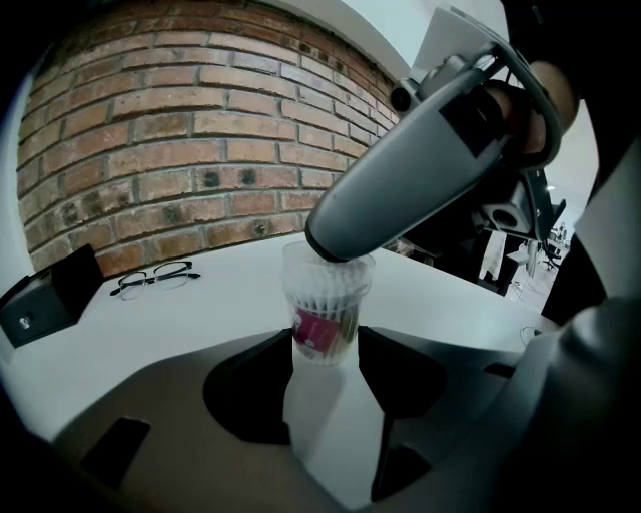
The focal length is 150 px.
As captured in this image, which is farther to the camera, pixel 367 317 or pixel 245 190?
pixel 245 190

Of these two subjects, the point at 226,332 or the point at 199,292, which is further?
the point at 199,292

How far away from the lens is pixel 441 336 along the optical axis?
0.382 ft

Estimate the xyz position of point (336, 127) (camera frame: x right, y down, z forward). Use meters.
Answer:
(0.041, -0.386, 0.375)

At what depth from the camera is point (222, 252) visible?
27.4 centimetres

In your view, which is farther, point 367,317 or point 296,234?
point 296,234

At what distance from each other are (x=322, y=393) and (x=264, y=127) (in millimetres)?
438

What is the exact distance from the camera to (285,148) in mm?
315

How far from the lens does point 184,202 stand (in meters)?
0.222

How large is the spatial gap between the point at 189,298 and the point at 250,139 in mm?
321

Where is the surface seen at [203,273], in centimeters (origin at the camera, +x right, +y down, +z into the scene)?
(-18.9, 2.8, 20.5)

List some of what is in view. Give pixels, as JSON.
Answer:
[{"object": "cotton swab container", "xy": [323, 316]}]

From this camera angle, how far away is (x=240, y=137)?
9.65 inches

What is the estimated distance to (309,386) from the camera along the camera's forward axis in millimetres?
83

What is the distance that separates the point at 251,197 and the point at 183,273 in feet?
0.675

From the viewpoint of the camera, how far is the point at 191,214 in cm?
23.8

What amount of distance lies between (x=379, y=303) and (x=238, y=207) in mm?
322

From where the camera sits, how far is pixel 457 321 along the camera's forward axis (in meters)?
0.131
